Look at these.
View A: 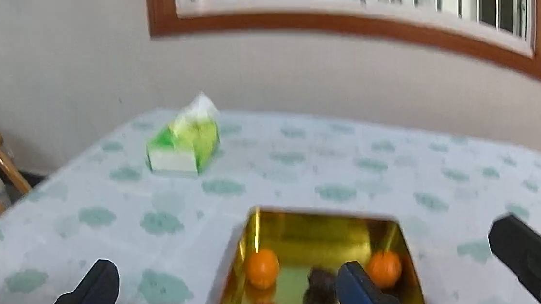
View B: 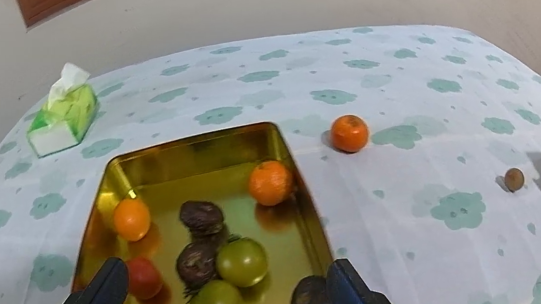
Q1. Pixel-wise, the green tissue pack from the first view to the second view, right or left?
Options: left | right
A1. left

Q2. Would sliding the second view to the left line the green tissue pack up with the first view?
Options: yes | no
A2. no

